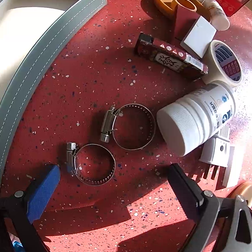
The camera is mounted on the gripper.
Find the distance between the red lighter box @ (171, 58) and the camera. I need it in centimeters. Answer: 10.4 cm
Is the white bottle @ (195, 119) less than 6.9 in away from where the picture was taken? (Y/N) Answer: Y
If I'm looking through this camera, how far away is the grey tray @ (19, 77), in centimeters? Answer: 7.5 cm
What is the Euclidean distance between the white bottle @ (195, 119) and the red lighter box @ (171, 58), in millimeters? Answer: 59 mm
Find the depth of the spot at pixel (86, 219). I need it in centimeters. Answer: 11.4 cm
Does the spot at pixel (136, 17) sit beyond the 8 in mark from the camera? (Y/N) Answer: N
